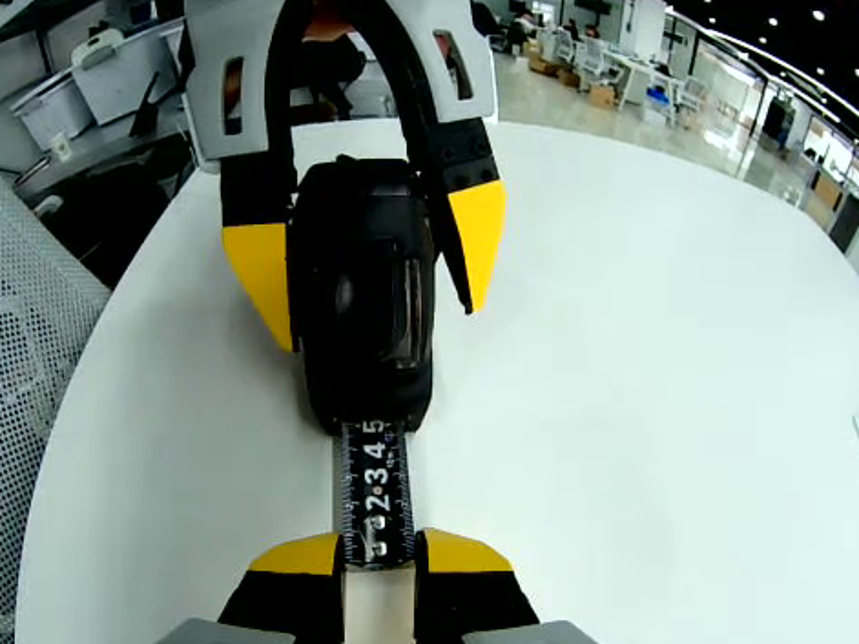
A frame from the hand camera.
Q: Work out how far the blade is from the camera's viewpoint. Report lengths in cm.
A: 12.3
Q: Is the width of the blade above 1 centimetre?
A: yes
